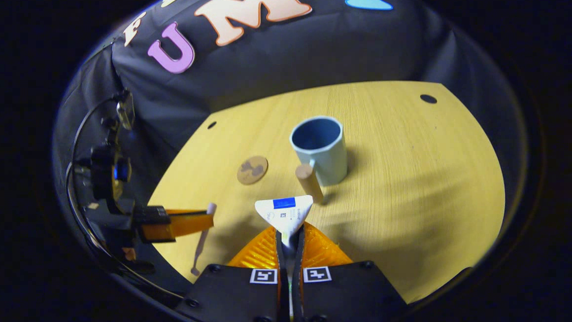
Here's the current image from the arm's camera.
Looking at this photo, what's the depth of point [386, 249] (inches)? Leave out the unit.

6.1

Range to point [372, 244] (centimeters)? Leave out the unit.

17.1

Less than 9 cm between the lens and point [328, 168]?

Nope.

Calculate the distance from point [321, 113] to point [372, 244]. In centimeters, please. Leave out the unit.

38.6

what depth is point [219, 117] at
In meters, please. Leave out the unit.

0.734

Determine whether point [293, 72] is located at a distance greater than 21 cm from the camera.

Yep.

